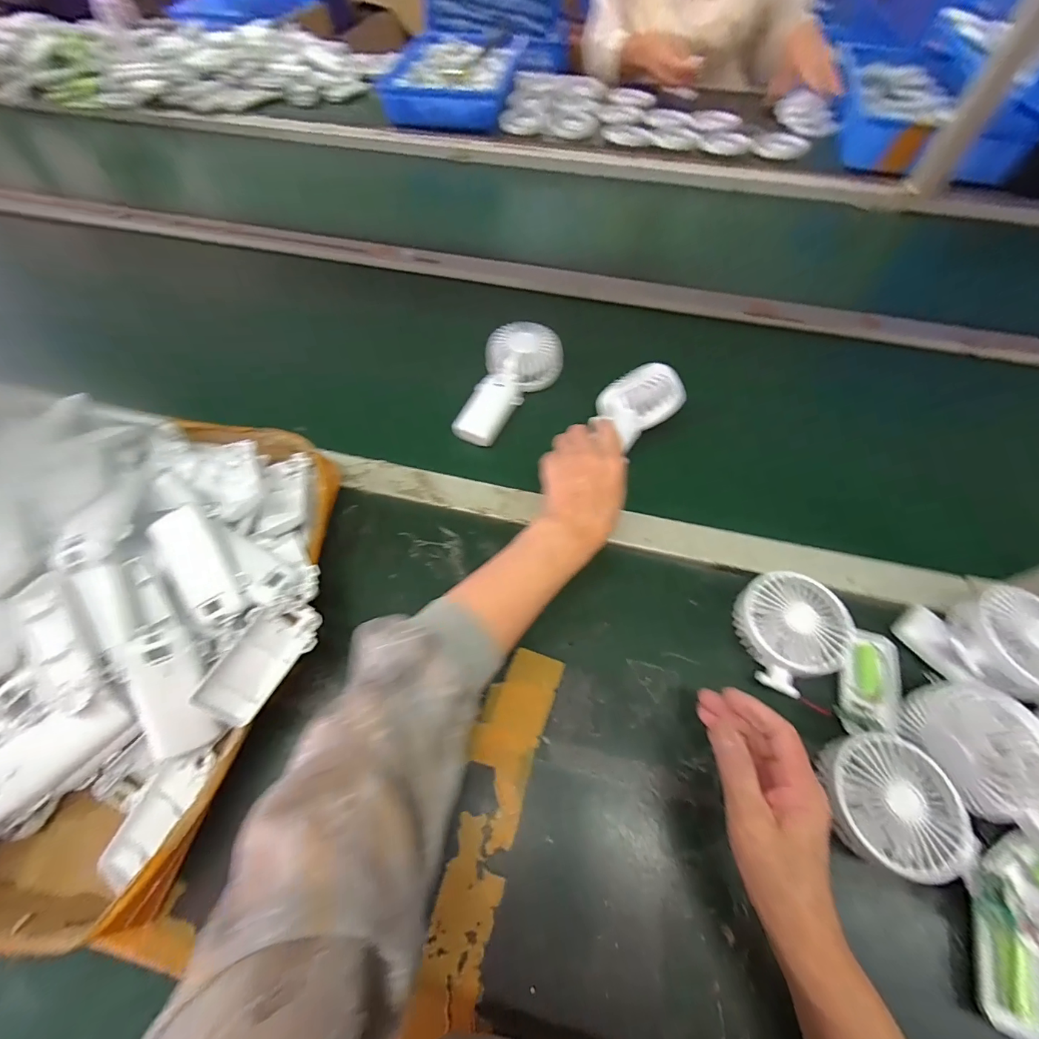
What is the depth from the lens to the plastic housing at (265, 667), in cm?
35.2
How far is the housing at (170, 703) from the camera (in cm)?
32.9
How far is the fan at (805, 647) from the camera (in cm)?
39.3
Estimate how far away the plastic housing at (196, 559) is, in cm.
35.3
